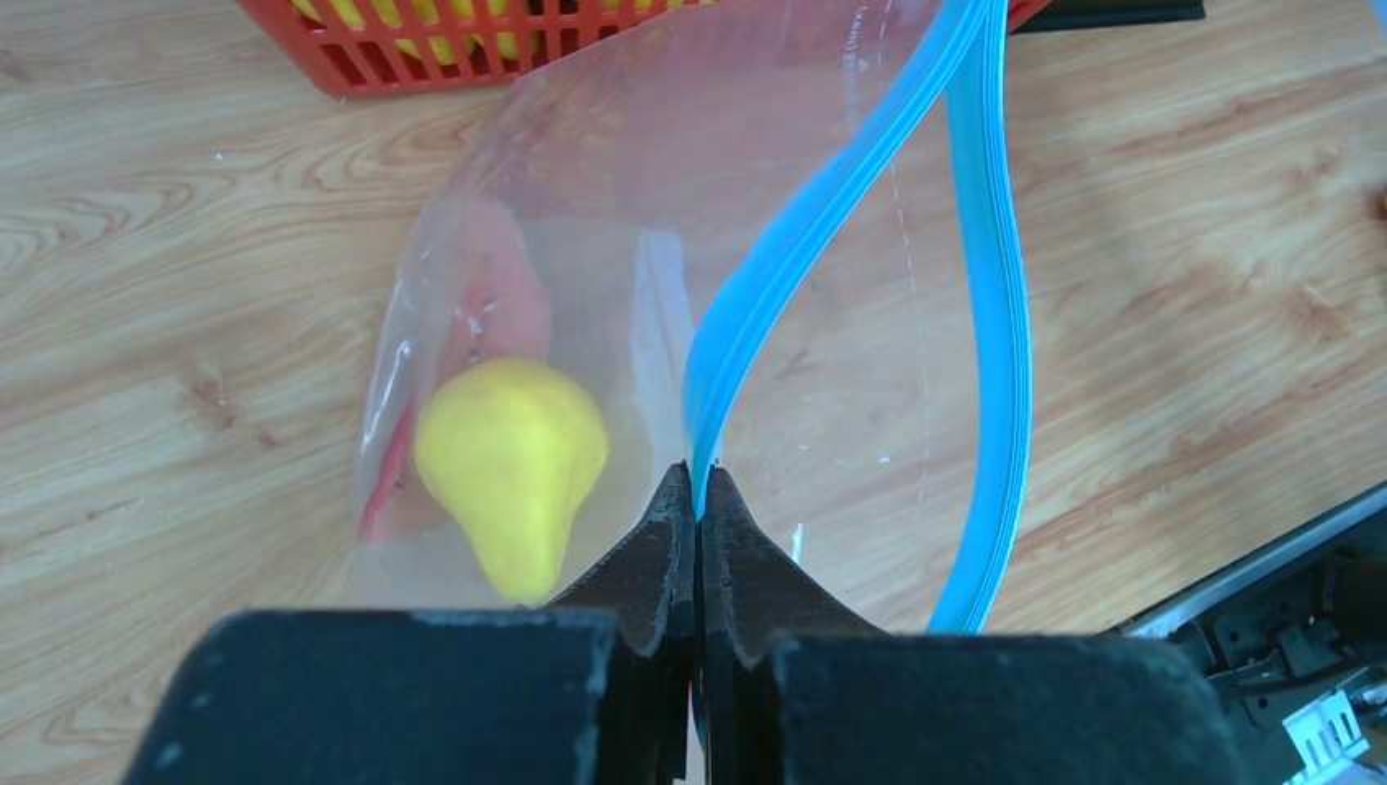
[request] What's the range from the camera to the yellow fruit at column 512, row 434? Roughly is fine.
[reply] 26 centimetres
[request] How much jaw opening does the yellow fruit at column 512, row 434 require? Roughly is fine.
[reply] 7 centimetres
